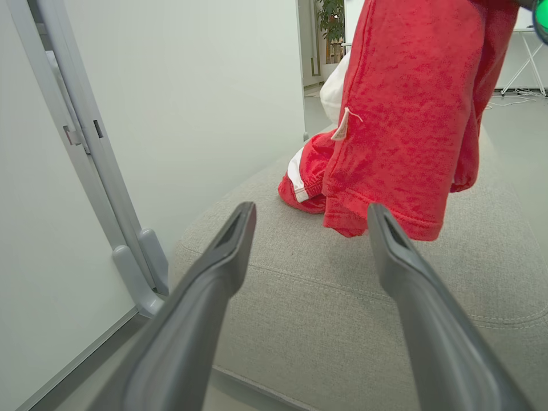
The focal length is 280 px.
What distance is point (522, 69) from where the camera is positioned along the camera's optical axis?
2416 mm

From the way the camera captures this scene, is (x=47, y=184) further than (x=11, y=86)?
Yes

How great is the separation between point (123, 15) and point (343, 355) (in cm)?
72.7

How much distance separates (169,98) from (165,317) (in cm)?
73.3

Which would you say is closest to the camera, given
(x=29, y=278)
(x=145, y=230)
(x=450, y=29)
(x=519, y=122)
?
(x=450, y=29)

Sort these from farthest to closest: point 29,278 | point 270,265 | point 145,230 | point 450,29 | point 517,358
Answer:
point 145,230, point 29,278, point 270,265, point 517,358, point 450,29

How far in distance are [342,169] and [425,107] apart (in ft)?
0.25

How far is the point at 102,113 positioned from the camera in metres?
0.58

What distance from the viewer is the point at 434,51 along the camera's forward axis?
0.555 ft

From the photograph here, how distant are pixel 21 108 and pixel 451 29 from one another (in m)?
0.60

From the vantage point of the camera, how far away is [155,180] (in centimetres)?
70.1

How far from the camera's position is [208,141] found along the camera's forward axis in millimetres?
827

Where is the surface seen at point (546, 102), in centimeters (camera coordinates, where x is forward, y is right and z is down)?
(215.4, 242.4, -92.0)

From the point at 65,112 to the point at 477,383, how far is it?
0.66 m

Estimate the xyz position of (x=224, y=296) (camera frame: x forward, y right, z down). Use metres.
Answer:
(0.080, -0.013, 0.025)

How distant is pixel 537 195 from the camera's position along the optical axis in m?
0.98

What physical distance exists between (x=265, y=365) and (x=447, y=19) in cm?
43.4

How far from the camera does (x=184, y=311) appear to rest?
66 millimetres

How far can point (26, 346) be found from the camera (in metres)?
0.51

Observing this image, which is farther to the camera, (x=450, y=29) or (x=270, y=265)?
(x=270, y=265)

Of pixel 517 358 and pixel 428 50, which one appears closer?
pixel 428 50

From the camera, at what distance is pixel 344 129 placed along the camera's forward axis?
0.690 ft

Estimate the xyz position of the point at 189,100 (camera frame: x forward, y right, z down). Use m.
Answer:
(0.750, -0.221, -0.277)
